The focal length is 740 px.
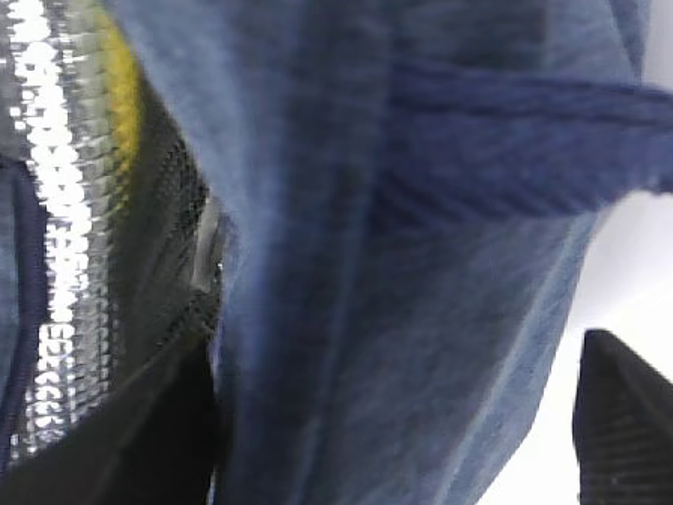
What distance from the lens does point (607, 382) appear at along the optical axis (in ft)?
0.33

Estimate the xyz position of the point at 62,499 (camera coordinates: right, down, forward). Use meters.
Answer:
(-0.027, 0.024, 0.077)

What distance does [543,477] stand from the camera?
0.27 meters

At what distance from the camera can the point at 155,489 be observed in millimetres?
96

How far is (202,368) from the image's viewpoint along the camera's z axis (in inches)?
4.44

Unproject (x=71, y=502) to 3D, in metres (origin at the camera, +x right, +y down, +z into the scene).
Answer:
(-0.026, 0.024, 0.076)

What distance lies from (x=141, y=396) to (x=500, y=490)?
0.23m

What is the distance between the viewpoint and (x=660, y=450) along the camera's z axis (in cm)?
8.5

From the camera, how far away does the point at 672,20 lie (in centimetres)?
19.4

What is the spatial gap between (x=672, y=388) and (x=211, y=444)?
0.226ft

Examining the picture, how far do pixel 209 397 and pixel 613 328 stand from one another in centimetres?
15.9

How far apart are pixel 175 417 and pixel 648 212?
16.3 centimetres

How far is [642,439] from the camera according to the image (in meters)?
0.09

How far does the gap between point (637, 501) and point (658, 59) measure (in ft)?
0.48

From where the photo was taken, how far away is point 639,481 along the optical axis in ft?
0.30

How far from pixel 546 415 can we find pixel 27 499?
0.22m

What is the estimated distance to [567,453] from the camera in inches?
10.27

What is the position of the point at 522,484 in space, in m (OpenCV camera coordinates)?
(0.071, 0.089, 0.283)
